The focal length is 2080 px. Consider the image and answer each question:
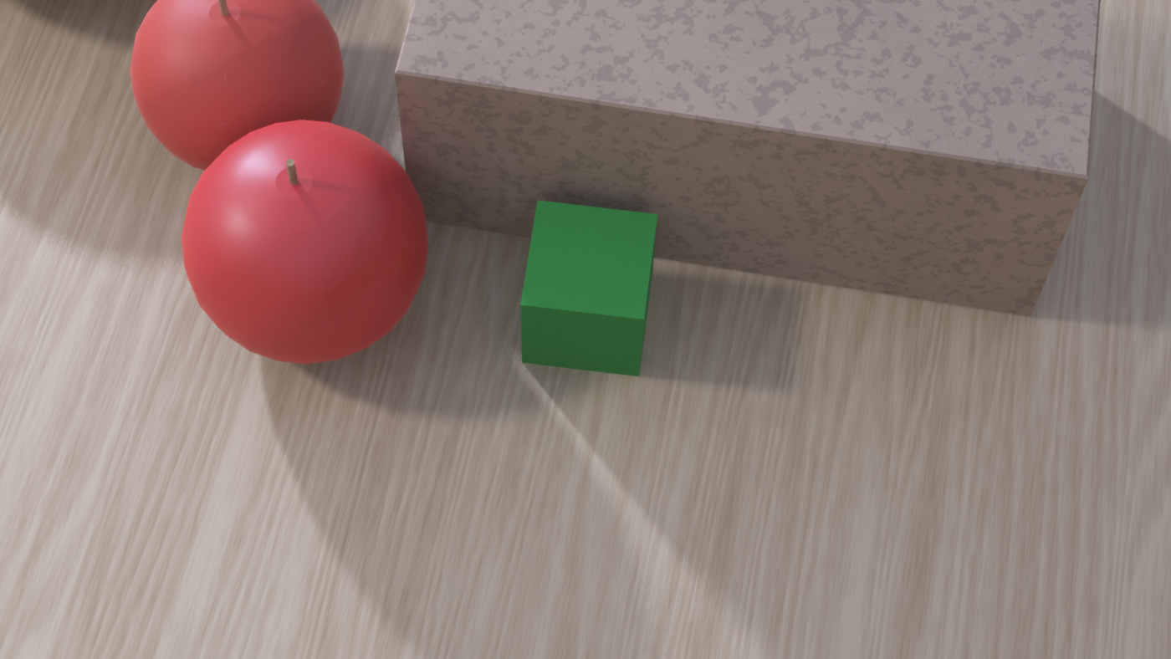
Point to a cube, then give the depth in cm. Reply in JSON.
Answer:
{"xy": [587, 288], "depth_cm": 63.6}

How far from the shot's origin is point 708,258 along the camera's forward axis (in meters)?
0.679

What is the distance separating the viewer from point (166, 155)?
70.2 cm

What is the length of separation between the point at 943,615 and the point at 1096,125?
19.0cm

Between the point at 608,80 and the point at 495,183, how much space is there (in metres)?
0.063

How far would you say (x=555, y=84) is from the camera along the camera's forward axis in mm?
616

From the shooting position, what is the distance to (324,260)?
61.1 cm

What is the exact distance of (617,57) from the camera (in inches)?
24.44

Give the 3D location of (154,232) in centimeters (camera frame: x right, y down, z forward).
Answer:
(-14.2, -3.2, 68.7)

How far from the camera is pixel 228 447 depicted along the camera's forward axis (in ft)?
2.133

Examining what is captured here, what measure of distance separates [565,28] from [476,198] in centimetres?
7.3

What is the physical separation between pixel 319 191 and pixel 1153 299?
0.274 meters

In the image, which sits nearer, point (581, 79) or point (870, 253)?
point (581, 79)

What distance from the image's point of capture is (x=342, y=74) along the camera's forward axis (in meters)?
0.681

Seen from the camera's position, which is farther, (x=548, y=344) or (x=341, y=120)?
(x=341, y=120)

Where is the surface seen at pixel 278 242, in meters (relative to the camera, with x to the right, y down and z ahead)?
(-0.090, -0.026, 0.610)

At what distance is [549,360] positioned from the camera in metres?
0.662
